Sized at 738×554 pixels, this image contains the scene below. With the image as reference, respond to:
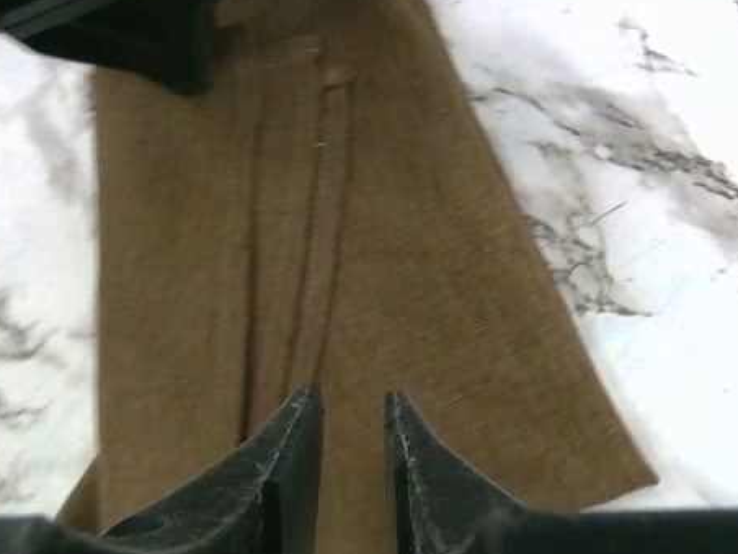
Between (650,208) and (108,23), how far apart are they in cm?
19.0

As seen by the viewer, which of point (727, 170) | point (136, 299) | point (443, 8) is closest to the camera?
point (727, 170)

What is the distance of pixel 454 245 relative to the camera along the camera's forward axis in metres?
0.222

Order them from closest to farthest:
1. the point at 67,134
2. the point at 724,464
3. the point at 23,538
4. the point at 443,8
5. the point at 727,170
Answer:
1. the point at 23,538
2. the point at 724,464
3. the point at 727,170
4. the point at 443,8
5. the point at 67,134

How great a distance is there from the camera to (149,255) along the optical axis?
0.243 meters

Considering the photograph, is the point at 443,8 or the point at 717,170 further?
the point at 443,8

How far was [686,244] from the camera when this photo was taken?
213mm

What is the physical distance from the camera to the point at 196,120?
0.840ft

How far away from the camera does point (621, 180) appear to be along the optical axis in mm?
225

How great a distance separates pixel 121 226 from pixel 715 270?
0.215 metres

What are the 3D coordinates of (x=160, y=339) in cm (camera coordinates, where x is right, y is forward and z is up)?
(-7.5, 23.0, -2.3)

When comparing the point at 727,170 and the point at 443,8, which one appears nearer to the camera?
the point at 727,170

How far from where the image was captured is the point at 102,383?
0.744ft

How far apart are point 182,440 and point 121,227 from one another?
8.8 cm

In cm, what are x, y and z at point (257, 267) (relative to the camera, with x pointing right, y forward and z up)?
(-4.0, 23.1, 0.3)

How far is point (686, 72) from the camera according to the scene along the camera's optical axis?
0.232 metres

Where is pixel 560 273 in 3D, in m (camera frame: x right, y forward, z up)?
(0.066, 0.219, 0.001)

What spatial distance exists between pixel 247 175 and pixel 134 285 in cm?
5.9

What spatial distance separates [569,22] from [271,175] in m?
0.127

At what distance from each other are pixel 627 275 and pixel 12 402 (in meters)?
0.236

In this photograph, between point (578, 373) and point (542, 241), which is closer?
point (578, 373)

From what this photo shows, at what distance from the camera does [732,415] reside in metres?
0.194

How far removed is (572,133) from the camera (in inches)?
9.21
